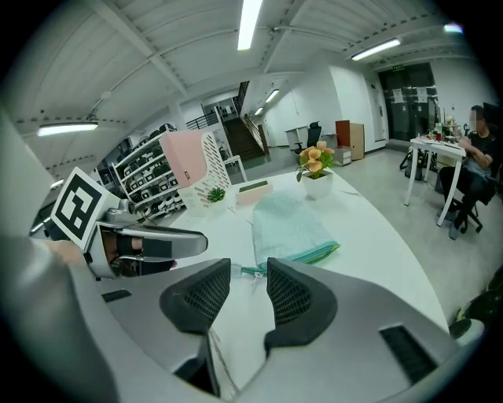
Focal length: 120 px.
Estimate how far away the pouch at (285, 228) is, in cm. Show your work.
True size: about 14.0 cm
Edge pixels: (253, 233), (322, 224)
Size in pixels = sqrt((322 - 253)^2 + (233 - 224)^2) = 70 px
Depth = focal length * true size / size in pixels = 120 * 14.0 / 70 = 24.0 cm
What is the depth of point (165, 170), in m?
2.43
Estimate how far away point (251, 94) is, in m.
3.50
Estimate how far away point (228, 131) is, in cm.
472.3
